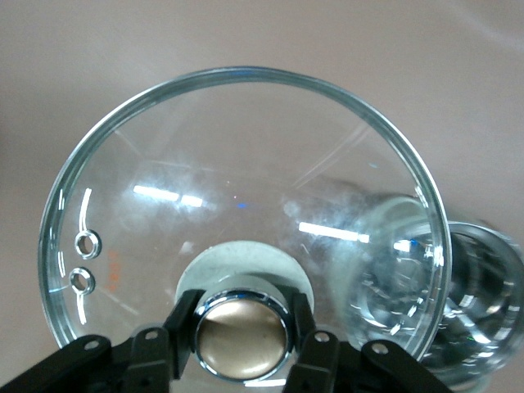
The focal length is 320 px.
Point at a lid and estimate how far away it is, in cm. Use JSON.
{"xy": [217, 196], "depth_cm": 22.9}
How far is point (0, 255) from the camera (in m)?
0.564
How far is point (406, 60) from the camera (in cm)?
46.1
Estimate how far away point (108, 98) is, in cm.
49.4
